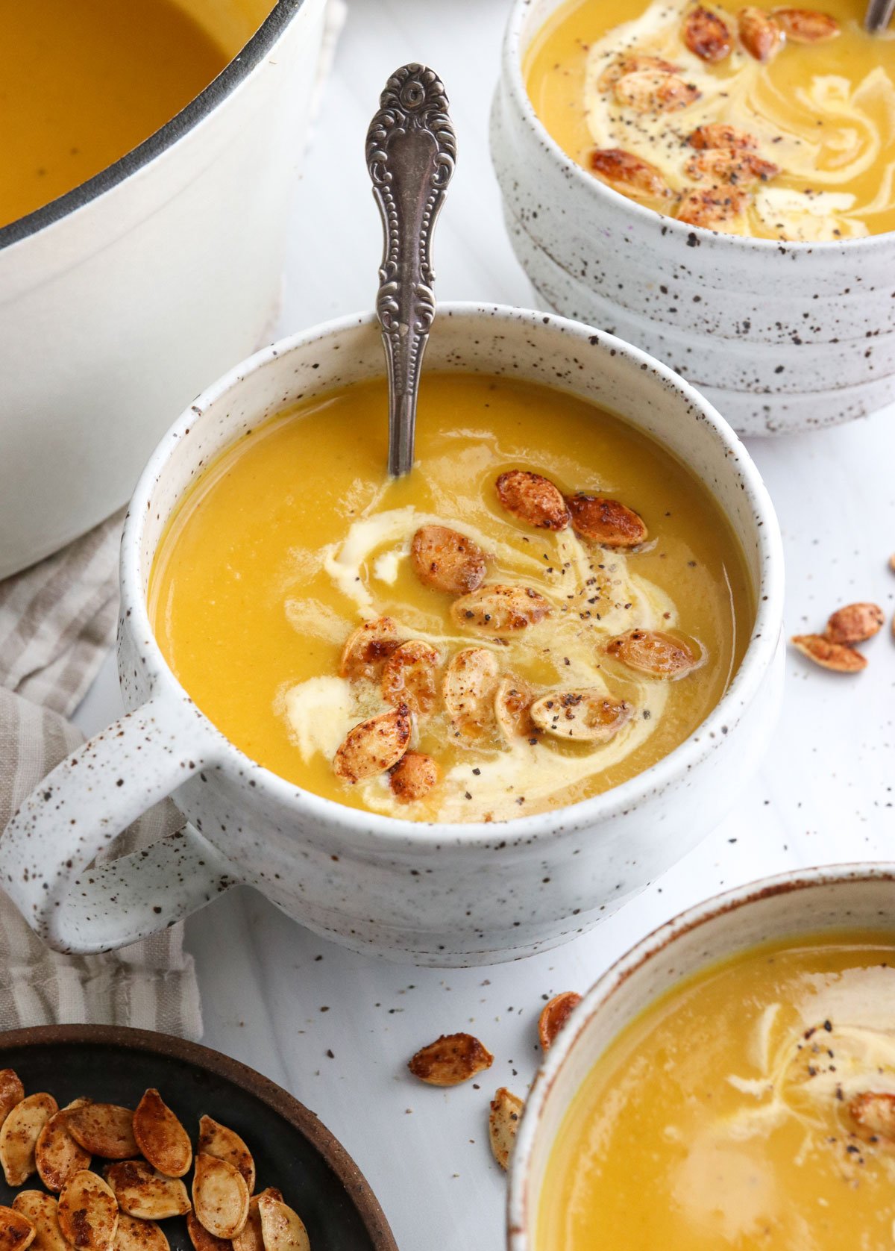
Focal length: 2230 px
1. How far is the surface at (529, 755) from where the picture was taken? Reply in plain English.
The depth of the surface at (529, 755) is 16.1 inches.
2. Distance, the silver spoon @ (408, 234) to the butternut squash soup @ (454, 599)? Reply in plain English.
The silver spoon @ (408, 234) and the butternut squash soup @ (454, 599) sit about 2.8 inches from each other.
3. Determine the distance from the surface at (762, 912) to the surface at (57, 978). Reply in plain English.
A string stretched from the surface at (762, 912) to the surface at (57, 978) would measure 5.9 inches.
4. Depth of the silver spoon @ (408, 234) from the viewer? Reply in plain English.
The silver spoon @ (408, 234) has a depth from the camera of 17.0 inches.
